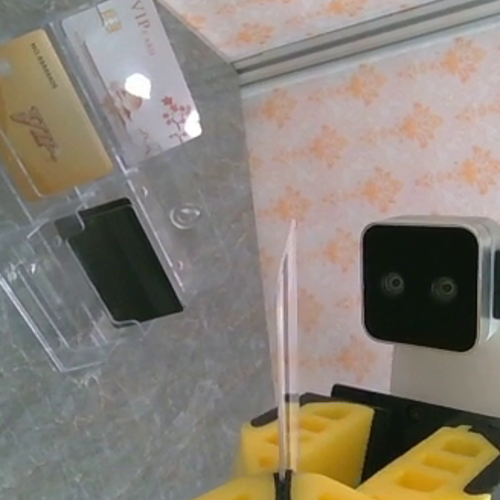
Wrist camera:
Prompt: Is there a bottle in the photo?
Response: No

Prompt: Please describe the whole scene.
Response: A gripper with yellow fingers holds something thin and pale upright over a grey, mottled surface. On the left, a gold card, a white card and a dark item sit in clear plastic holders. On the right there is a boxy device with a black face and two lenses, in front of a pale surface with an orange floral pattern.

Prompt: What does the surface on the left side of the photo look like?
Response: Grey and mottled, like marble or stone

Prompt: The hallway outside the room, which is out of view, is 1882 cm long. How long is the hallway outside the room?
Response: 1882 cm

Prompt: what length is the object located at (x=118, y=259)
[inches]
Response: 3

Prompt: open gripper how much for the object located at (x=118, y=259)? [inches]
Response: 2

